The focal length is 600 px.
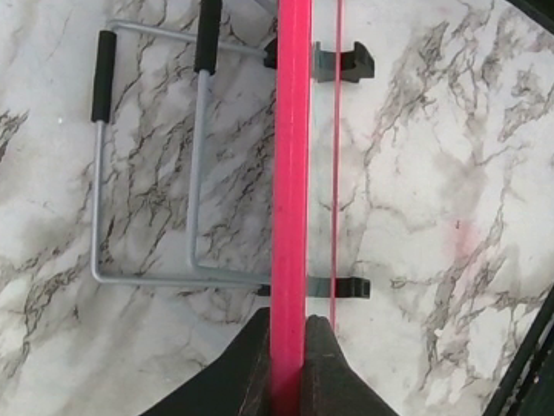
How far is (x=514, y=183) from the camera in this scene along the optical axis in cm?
47.5

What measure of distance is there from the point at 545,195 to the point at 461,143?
9.4 cm

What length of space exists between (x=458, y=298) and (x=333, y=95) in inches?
6.96

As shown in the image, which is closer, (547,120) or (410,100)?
(410,100)

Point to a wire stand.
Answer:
(163, 141)

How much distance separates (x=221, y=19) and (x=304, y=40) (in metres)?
0.29

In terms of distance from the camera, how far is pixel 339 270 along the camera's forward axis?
41.0 centimetres

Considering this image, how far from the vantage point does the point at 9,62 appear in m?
0.34

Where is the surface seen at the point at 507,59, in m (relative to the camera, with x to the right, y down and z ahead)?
(0.186, -0.120, 0.483)

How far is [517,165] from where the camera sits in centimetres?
47.8

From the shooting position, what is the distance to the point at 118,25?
368 mm

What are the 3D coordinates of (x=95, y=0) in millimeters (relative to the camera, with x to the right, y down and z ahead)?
(-105, -120, 366)

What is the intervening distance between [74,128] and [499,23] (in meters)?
0.34

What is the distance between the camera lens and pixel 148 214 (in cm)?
36.5

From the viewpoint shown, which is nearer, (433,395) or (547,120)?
(433,395)

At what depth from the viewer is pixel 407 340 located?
425mm

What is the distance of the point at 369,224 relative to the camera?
42.1cm
